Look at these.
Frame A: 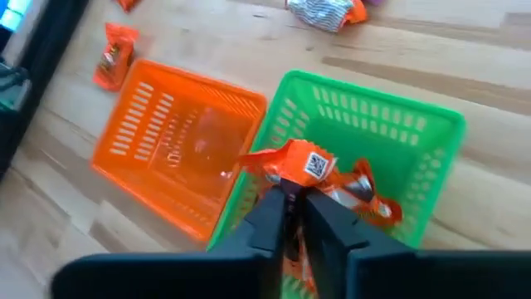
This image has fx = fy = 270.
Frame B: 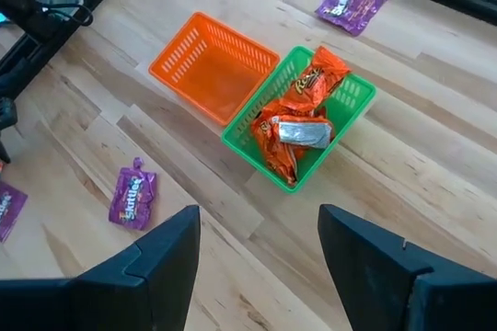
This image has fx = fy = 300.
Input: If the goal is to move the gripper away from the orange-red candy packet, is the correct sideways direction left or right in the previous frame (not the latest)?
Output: Right.
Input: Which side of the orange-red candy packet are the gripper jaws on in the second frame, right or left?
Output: Left.
